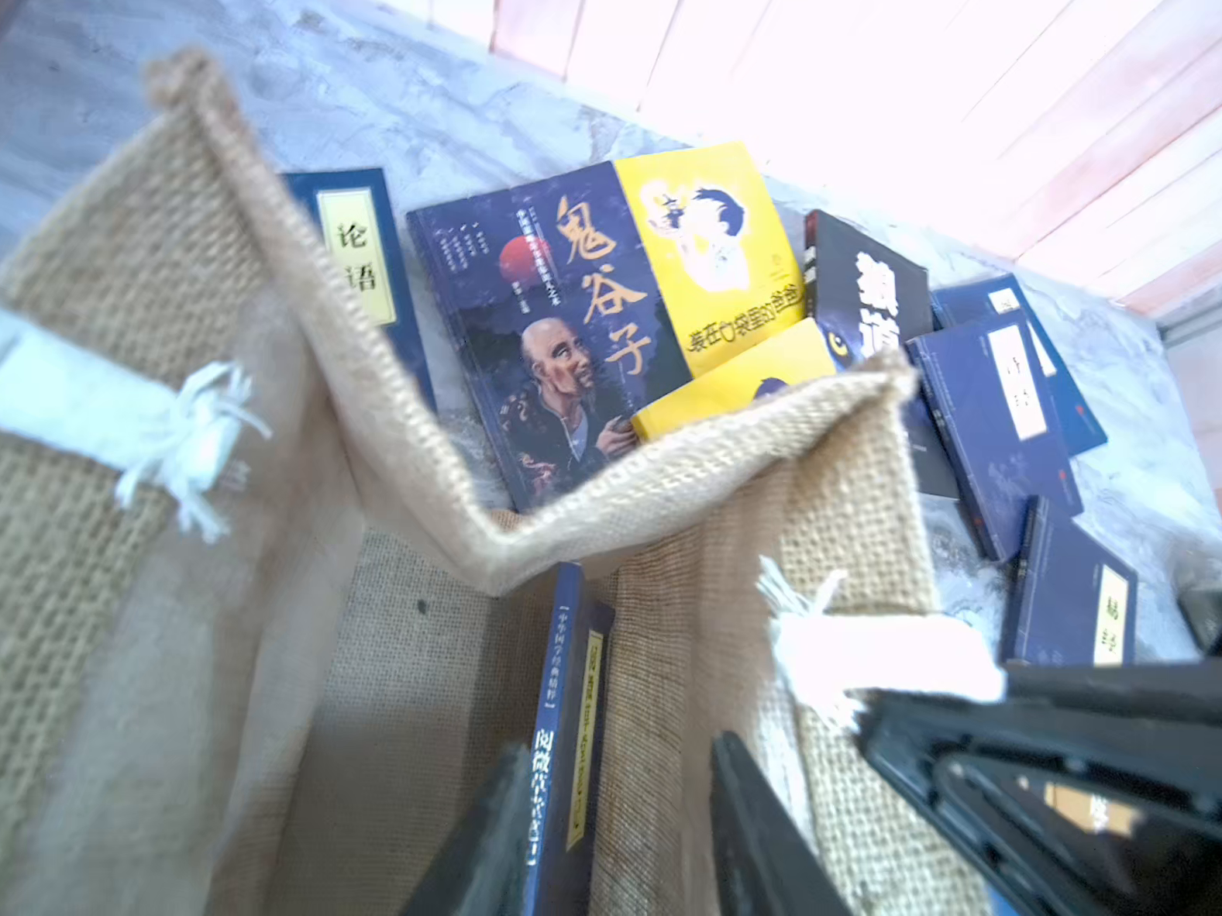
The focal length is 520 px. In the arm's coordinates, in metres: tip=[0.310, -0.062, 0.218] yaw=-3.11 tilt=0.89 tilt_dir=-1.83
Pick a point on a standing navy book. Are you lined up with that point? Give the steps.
Standing navy book: pixel (563, 711)
Where the gripper would land if lowered vertically: (493, 708)
Gap right in the image ≈ 0.007 m
Gap up in the image ≈ 0.004 m
Image right, in the arm's axes = (cos(yaw), sin(yaw)) = (cos(-3.11), sin(-3.11)) = (-1.000, -0.032)
Image up, in the arm's axes = (-sin(yaw), cos(yaw)) = (0.032, -1.000)
Move = gap right × image right + gap up × image up = 0.007 × (-1.000, -0.032) + 0.004 × (0.032, -1.000) = (-0.007, -0.004) m
Target = tip + move = (0.310, -0.062) + (-0.007, -0.004) = (0.303, -0.066) m
Length of the move = √((-0.007)² + (-0.004)²) = 0.008 m
Lined up (within 0.02 m)? 0.008 < 0.02, so yes
